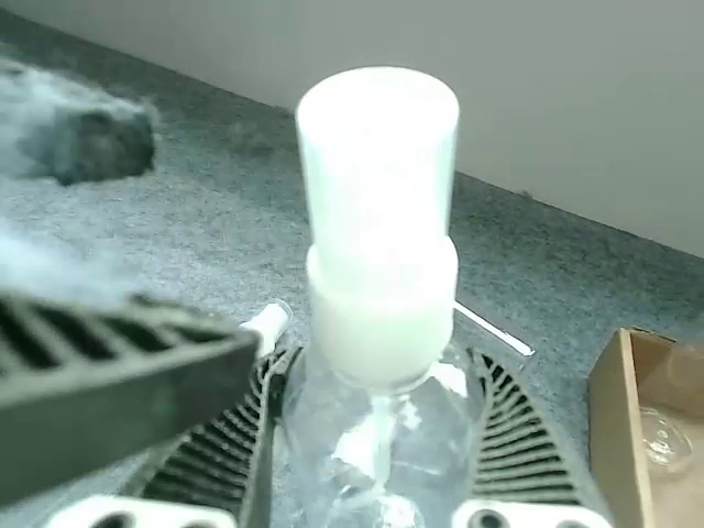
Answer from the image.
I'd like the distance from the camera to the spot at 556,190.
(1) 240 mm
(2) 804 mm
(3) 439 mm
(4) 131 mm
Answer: (3)
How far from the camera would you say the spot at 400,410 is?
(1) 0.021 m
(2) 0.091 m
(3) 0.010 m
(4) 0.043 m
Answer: (2)
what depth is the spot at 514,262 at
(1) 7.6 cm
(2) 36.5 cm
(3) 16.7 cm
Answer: (2)
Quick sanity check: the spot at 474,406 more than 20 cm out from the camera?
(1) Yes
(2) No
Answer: (2)
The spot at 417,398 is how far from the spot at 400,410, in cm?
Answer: 0.4 cm.
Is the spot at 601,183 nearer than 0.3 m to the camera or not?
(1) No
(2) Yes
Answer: (1)
